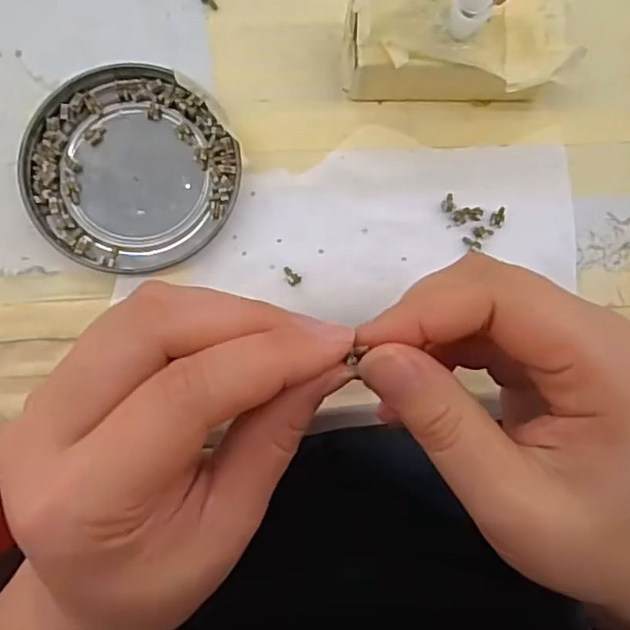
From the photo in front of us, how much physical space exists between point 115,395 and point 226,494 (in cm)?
4.3

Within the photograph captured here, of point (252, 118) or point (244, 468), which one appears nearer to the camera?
point (244, 468)

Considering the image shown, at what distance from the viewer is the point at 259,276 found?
247 mm

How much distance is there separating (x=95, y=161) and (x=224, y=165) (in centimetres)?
5.1

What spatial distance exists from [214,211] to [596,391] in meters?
0.155

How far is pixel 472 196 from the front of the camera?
0.817 feet

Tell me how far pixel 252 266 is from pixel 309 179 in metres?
0.042

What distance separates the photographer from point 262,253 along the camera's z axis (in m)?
0.249

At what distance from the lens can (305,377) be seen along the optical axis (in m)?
0.157

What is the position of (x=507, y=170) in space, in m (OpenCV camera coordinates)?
(0.081, -0.061, 0.250)

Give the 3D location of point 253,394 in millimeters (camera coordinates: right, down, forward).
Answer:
(-13, 18, 150)

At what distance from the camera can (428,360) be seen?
0.162 m

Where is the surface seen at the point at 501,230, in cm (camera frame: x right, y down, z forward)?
(7.8, -3.6, 24.8)

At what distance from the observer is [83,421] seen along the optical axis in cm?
15.3

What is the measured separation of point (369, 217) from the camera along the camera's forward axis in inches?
9.85

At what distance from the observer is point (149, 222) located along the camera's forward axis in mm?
249

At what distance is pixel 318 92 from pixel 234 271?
0.267ft

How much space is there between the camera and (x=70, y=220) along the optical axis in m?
0.247

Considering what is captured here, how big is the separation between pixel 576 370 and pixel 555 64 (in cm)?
12.5

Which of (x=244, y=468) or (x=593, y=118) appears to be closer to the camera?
(x=244, y=468)
